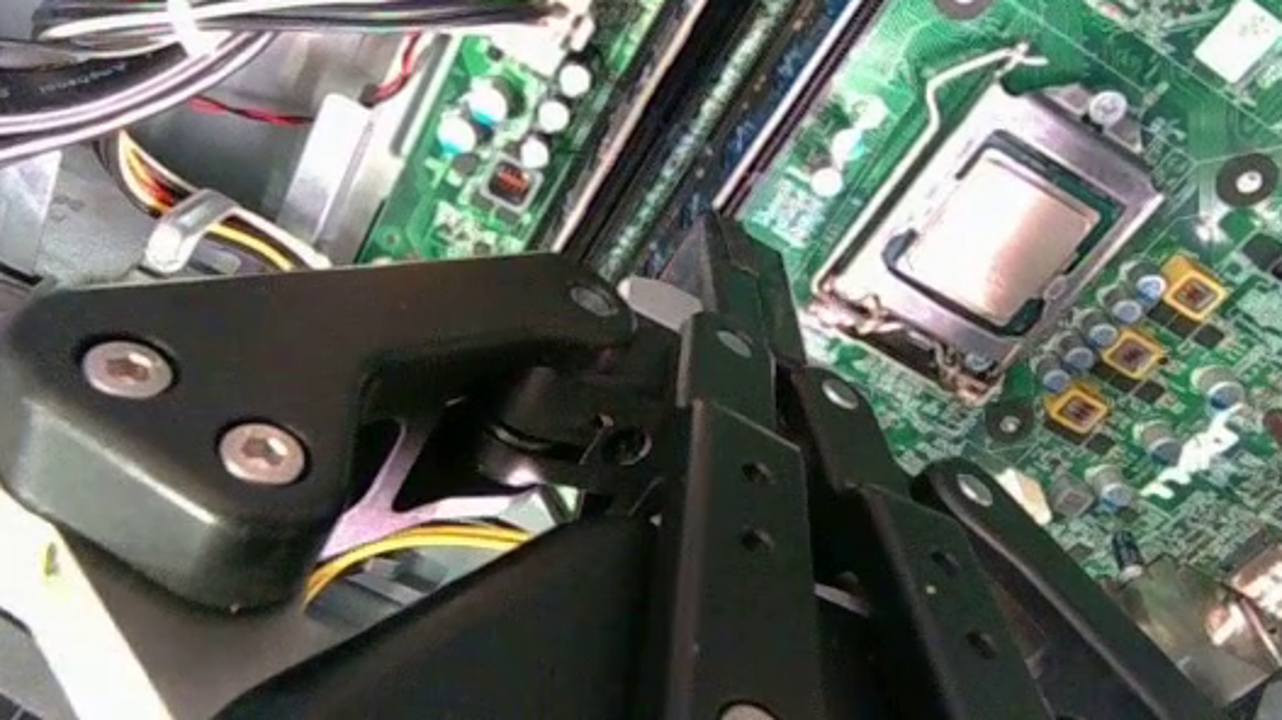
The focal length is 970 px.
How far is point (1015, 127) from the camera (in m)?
0.193
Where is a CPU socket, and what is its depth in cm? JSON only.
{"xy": [981, 244], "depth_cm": 20.6}
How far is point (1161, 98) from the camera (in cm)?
19.2
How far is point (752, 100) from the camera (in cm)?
19.6
